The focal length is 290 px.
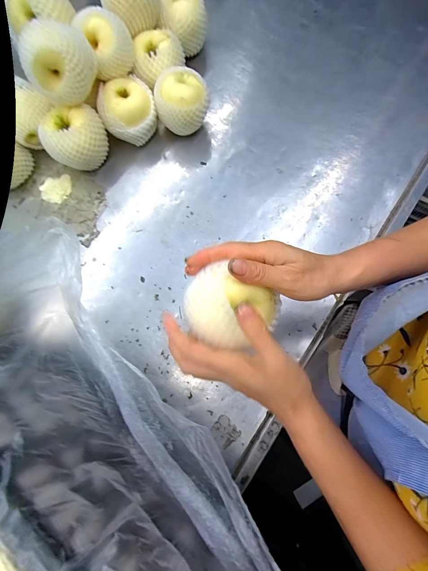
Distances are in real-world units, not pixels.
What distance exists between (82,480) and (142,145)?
20.56 inches

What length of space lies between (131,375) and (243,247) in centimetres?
17.5

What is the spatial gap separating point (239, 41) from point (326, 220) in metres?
0.438

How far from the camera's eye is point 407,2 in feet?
2.035

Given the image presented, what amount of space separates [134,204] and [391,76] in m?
0.570

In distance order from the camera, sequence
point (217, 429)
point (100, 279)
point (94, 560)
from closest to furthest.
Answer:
1. point (94, 560)
2. point (217, 429)
3. point (100, 279)

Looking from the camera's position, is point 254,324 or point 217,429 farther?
point 217,429

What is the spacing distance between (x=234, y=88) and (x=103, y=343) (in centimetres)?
55.9

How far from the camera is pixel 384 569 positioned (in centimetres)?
22.0

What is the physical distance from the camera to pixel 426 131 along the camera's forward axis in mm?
545

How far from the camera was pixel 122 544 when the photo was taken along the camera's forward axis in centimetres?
18.0

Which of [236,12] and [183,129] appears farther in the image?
[236,12]

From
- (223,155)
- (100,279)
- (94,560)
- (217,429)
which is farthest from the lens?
(223,155)

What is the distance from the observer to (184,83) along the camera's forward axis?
18.88 inches

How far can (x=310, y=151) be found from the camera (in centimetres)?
54.0

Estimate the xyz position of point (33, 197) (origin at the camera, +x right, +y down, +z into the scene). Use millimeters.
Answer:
(-329, -160, 526)

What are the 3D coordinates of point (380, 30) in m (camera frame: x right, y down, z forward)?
(0.356, -0.544, 0.616)

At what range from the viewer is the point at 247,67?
589 mm

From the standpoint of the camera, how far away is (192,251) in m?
0.500

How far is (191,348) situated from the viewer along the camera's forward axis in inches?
10.25

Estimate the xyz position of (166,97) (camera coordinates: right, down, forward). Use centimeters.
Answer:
(-7.7, -30.5, 46.9)

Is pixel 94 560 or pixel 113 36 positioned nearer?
pixel 94 560

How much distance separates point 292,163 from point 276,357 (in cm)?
43.2
